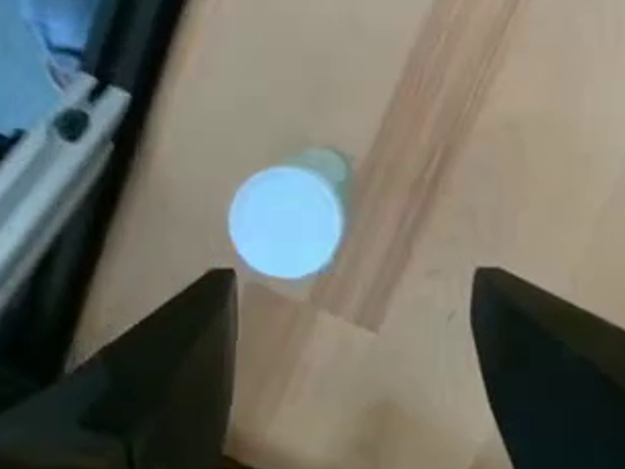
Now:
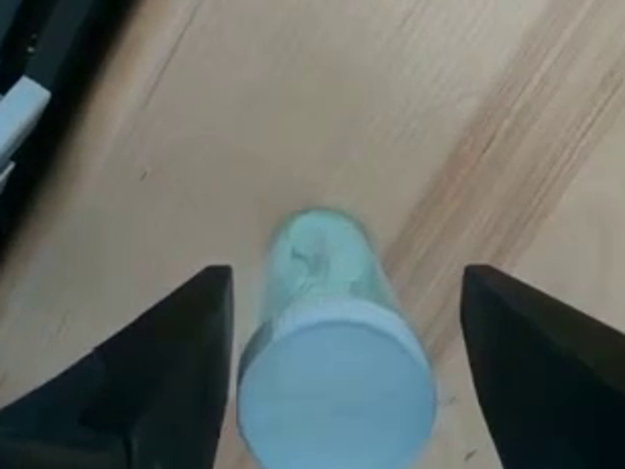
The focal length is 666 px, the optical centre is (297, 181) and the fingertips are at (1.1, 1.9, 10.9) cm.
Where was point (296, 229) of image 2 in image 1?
[294, 158]
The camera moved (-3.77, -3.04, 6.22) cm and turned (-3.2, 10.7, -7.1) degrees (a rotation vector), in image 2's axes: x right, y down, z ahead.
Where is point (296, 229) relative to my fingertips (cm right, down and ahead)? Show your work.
In image 1: (294, 158)
Lens distortion: small
Corrected for the turn = (294, 158) rotated by (3.2, -10.7, 7.1) degrees = (173, 112)
Parallax in x = 173 - 296 = -123 px
Pixels from centre = 173 - 297 = -124 px
Depth = (focal length × move right - pixels from centre × move ahead) / parallax = (666 × (-3.77) - (-124) × 6.22) / (-123) = (-2510.82 - (-771.28)) / (-123) = -1739.54 / (-123) = 14.1 cm
Right of the camera = (x - centre x) × depth / focal length = (296 - 297) × 14.1 / 666 = 0.0 cm
Down from the camera = (y - centre y) × depth / focal length = (229 - 181) × 14.1 / 666 = 1.0 cm
Offset = (right, down, depth) - fingertips = (0.0, 1.0, 14.1) - (1.1, 1.9, 10.9) = (-1.1, -0.9, 3.2) cm
Between the fingers? no
